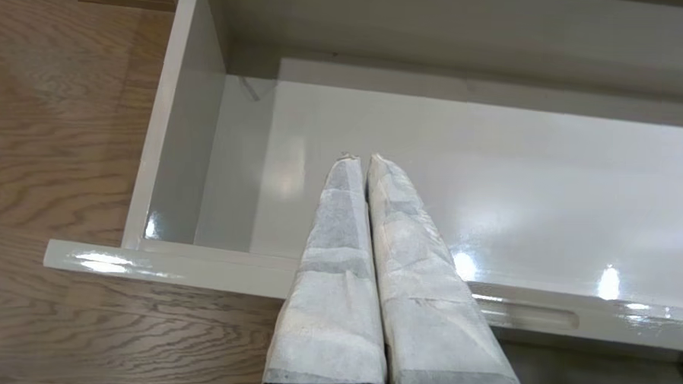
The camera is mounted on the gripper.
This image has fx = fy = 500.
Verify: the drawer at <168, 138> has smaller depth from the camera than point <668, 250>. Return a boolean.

true

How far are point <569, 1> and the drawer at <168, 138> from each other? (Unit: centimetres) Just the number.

35.9

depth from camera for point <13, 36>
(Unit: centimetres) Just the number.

101.2

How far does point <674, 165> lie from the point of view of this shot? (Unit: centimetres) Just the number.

56.9

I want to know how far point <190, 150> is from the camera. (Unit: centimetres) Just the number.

47.1

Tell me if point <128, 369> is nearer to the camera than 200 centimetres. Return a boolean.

true

